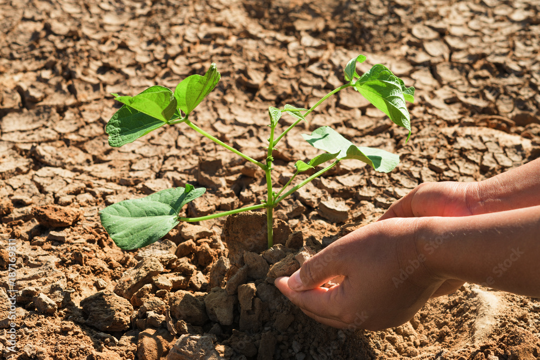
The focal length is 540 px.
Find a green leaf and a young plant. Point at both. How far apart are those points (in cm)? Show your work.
Green leaf: pixel (146, 216), depth ~ 51.9 cm
Young plant: pixel (181, 104), depth ~ 51.3 cm
Difference across the image ~ 11.2 cm
Depth difference = 51.9 - 51.3 = 0.6 cm
Distance = sqrt(difference across the image**2 + depth difference**2) = sqrt(11.2**2 + 0.6**2) = 11.2 cm
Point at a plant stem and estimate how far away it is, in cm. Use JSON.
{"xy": [270, 188], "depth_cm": 55.1}
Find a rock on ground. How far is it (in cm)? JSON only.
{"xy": [107, 311], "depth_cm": 55.1}
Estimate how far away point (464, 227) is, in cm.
43.6
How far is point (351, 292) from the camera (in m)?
0.474
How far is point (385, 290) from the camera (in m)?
0.462
